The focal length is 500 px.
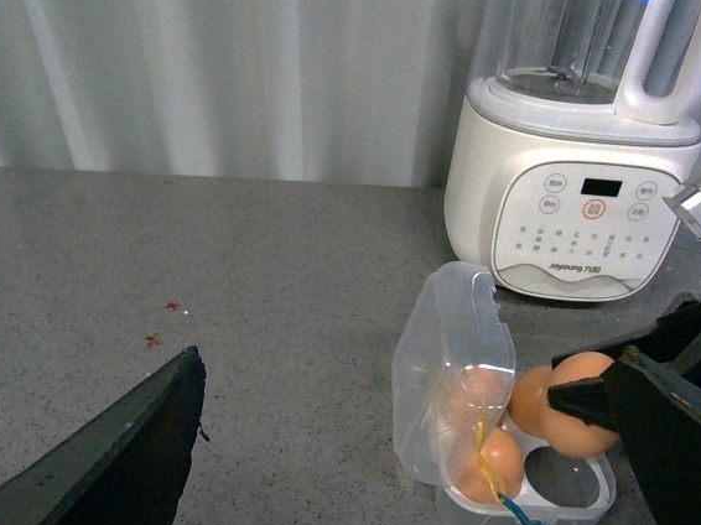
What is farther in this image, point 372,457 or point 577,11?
point 577,11

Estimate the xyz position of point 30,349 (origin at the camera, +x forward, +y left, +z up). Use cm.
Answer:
(39.7, 25.6, -7.0)

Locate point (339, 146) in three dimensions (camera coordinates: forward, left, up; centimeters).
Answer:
(66.3, 1.4, 15.5)

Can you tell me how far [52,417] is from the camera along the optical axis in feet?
1.125

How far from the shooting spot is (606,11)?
0.430 m

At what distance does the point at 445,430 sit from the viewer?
0.233 meters

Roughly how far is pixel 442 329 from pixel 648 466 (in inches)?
5.82

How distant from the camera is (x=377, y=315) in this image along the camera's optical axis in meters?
0.449

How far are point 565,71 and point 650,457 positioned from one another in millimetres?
466

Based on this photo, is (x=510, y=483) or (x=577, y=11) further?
(x=577, y=11)

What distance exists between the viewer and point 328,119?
0.644 meters

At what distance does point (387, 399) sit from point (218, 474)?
127 mm

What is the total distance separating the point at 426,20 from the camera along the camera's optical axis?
0.579m

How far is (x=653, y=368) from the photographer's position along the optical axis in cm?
8.9

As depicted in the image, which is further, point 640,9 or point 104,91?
point 104,91

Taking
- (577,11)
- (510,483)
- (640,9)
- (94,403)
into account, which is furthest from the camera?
(577,11)

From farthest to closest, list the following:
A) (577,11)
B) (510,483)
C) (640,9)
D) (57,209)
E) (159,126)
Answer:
(159,126), (57,209), (577,11), (640,9), (510,483)

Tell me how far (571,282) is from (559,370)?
0.190m

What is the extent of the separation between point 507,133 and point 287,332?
0.250m

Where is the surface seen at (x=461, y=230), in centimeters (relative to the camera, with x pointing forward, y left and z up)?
(47.6, -10.7, 3.1)

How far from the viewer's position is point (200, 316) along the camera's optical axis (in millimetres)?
438

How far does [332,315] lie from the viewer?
44.6 centimetres

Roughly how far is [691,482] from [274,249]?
482 mm
